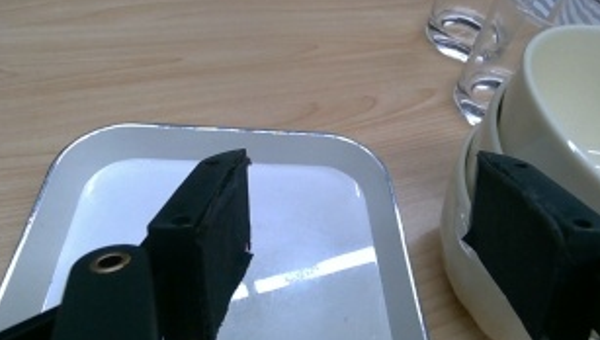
### What depth does the camera see the point at 278,333 at?
[a] 0.101 meters [b] 0.172 meters
b

### How far away from the viewer does the point at 255,239 sit?
[a] 0.197 meters [b] 0.116 meters
a

### How far does the point at 255,239 sit from the point at 253,301?
[a] 0.052 meters [b] 0.029 meters [c] 0.090 meters [d] 0.159 meters
b

